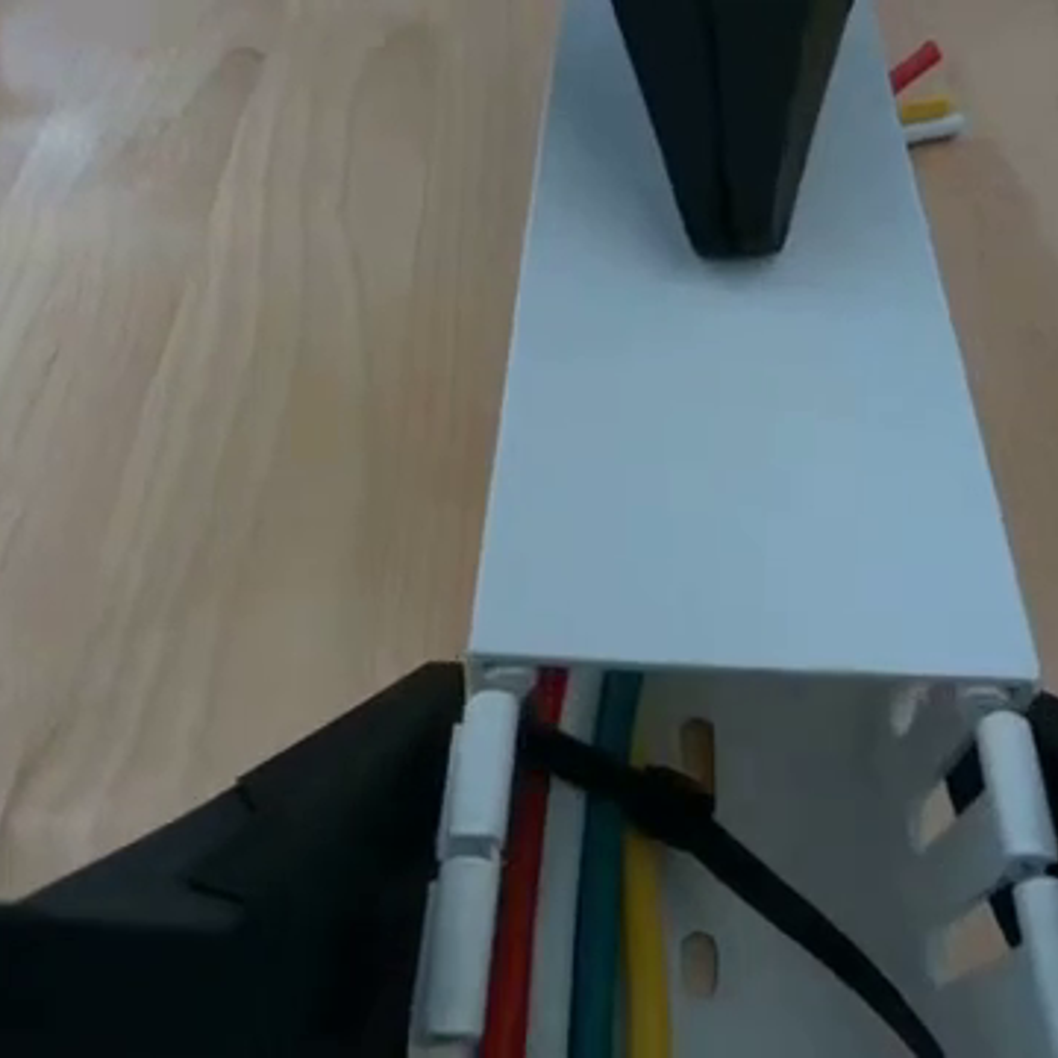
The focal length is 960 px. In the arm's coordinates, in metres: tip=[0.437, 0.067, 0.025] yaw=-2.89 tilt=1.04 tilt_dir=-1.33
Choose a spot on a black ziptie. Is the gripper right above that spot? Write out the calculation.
Black ziptie: pixel (695, 839)
Spot straight below the gripper: (714, 704)
Error right in the image ≈ -0.001 m
Error up in the image ≈ -0.009 m
Image right, in the arm's axes = (cos(yaw), sin(yaw)) = (cos(-2.89), sin(-2.89)) = (-0.969, -0.249)
Image up, in the arm's axes = (-sin(yaw), cos(yaw)) = (0.249, -0.969)
Move = error right × image right + error up × image up = -0.001 × (-0.969, -0.249) + (-0.009) × (0.249, -0.969) = (-0.001, 0.009) m
New position = tip + move = (0.437, 0.067) + (-0.001, 0.009) = (0.436, 0.076) m
Distance to move = √((-0.001)² + 0.009²) = 0.009 m
Lined up (within 0.02 m)? 0.009 < 0.02, so yes
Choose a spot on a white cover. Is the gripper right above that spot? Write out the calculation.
White cover: pixel (745, 442)
Spot straight below the gripper: (714, 704)
Error right in the image ≈ 0.002 m
Error up in the image ≈ 0.017 m
Image right, in the arm's axes = (cos(yaw), sin(yaw)) = (cos(-2.89), sin(-2.89)) = (-0.969, -0.249)
Image up, in the arm's axes = (-sin(yaw), cos(yaw)) = (0.249, -0.969)
Move = error right × image right + error up × image up = 0.002 × (-0.969, -0.249) + 0.017 × (0.249, -0.969) = (0.002, -0.017) m
New position = tip + move = (0.437, 0.067) + (0.002, -0.017) = (0.439, 0.050) m
Distance to move = √(0.002² + (-0.017)²) = 0.017 m
Lined up (within 0.02 m)? 0.017 < 0.02, so yes
